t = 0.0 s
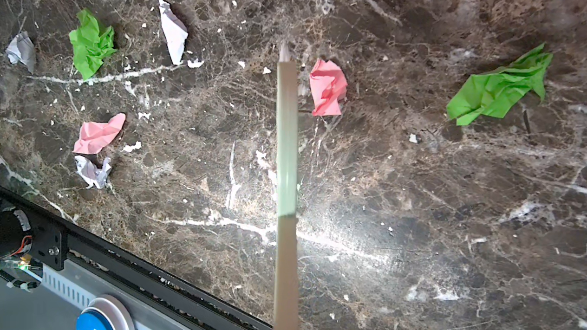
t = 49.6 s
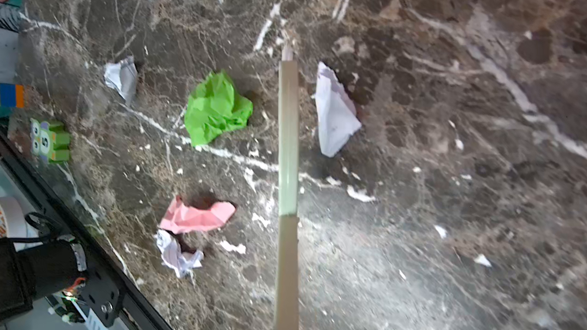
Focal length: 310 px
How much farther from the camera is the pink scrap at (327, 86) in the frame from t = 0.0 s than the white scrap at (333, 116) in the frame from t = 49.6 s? 4.8 cm.
